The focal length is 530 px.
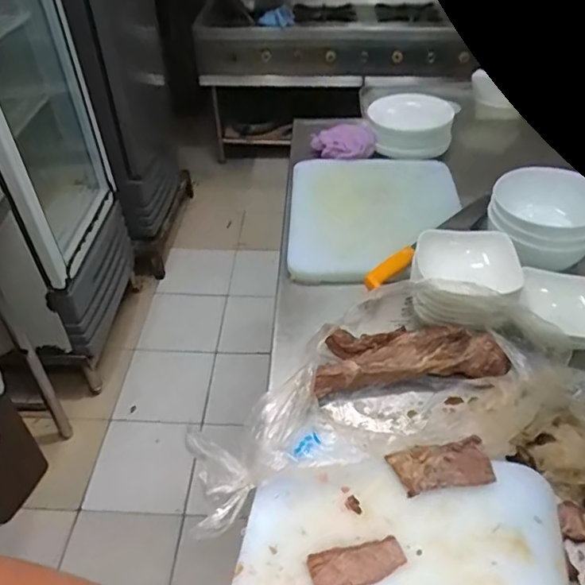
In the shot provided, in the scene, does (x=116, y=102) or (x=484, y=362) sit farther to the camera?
(x=116, y=102)

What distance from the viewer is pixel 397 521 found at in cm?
60.1

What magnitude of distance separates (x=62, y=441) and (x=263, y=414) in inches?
48.17

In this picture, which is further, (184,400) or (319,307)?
(184,400)

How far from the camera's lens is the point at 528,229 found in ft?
3.018

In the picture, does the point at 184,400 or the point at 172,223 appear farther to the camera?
the point at 172,223

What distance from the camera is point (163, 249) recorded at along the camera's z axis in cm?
229.1

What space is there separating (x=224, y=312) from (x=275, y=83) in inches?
46.74

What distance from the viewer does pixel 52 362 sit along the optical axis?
5.403ft

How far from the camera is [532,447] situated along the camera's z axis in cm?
67.3

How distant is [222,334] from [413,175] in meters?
1.175

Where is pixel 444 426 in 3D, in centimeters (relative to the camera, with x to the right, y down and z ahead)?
(20.7, 18.2, 71.7)

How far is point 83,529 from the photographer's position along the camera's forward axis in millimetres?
1467

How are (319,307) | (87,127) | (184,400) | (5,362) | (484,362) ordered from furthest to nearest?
1. (87,127)
2. (184,400)
3. (5,362)
4. (319,307)
5. (484,362)

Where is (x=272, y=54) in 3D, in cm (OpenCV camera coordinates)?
(-9.6, -112.3, 249.1)

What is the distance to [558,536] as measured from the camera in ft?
1.934

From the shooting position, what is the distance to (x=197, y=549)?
142.6 cm

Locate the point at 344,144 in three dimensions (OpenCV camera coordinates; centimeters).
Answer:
(12.1, -34.4, 122.7)

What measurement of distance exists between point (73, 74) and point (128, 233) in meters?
0.651

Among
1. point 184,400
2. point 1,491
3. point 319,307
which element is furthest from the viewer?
point 184,400

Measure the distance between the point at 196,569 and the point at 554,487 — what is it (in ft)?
3.517

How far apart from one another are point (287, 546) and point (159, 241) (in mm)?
1829

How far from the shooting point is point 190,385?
1.814 metres
